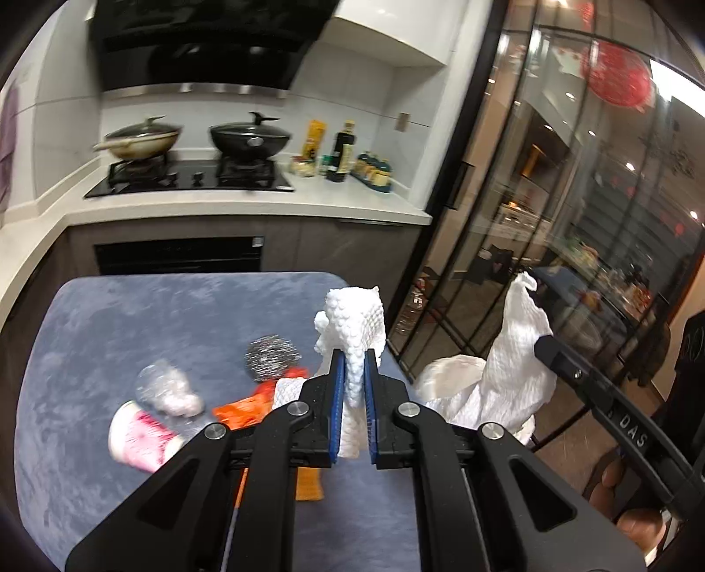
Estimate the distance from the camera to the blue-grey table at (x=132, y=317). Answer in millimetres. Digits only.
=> 352
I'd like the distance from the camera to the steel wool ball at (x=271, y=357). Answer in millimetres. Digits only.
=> 360
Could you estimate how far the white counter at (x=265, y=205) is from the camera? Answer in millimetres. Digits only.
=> 733
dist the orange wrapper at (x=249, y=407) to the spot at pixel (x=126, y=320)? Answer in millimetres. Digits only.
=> 290
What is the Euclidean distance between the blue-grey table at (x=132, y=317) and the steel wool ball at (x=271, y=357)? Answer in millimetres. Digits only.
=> 271
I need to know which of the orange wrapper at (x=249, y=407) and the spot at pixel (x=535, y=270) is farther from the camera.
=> spot at pixel (x=535, y=270)
